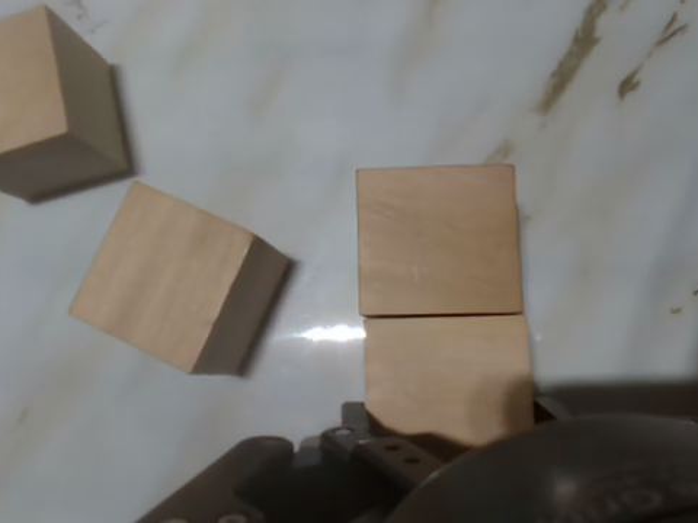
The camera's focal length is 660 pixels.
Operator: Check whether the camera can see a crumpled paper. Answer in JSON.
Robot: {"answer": false}
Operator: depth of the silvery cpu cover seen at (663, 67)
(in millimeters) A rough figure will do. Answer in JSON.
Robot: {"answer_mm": null}
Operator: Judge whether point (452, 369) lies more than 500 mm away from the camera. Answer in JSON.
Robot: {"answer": false}
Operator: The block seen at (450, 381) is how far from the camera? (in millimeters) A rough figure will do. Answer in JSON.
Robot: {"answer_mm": 199}
